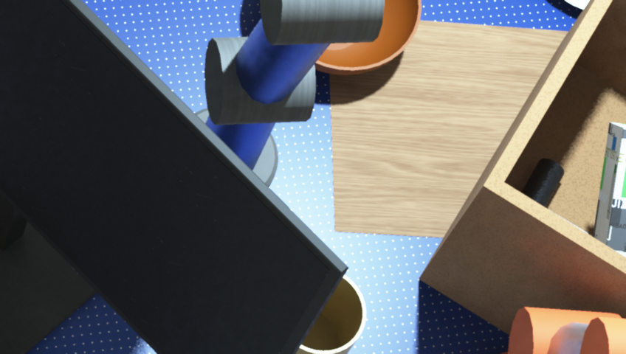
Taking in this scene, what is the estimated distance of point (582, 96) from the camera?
8.024ft

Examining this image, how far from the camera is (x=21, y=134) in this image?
79.29 inches

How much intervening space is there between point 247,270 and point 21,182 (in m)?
0.296

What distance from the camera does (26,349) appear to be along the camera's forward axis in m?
2.217

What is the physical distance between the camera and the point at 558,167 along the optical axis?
7.808 ft

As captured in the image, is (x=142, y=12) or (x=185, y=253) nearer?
(x=185, y=253)

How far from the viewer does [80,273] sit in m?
2.116

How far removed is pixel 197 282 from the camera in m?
1.945

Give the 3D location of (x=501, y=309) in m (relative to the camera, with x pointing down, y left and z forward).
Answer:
(0.121, -0.172, 2.299)

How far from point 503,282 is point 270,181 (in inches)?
9.19

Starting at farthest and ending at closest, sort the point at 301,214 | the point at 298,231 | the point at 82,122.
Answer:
1. the point at 301,214
2. the point at 82,122
3. the point at 298,231

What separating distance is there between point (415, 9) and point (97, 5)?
0.300 meters

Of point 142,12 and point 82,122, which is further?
point 142,12

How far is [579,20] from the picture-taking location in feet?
7.646

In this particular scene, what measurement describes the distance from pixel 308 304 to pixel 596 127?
686 millimetres

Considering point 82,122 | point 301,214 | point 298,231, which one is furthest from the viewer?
point 301,214

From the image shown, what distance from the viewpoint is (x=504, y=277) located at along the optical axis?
2.248 meters

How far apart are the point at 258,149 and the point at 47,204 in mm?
247

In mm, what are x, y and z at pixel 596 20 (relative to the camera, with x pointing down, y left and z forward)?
(-138, -250, 2227)

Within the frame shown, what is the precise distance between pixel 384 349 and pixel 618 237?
239mm

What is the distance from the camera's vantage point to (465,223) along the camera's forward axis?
7.235ft

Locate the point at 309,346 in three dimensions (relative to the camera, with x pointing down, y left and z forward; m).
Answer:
(0.153, 0.003, 2.281)

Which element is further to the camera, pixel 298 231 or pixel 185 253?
pixel 185 253
